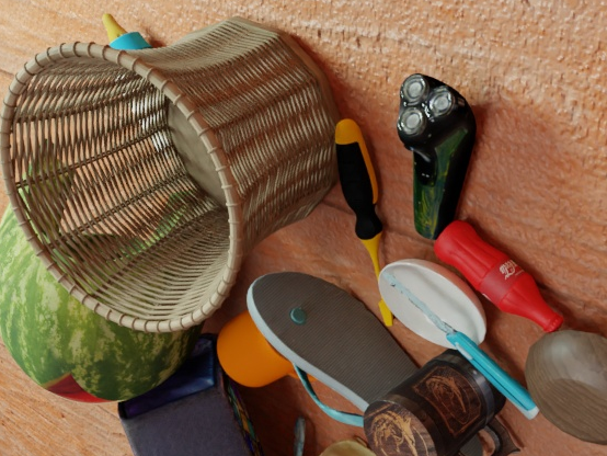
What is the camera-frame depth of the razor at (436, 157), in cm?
77.6
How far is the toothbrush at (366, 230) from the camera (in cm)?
88.0
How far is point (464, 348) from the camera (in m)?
0.847
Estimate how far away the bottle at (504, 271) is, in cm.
80.2
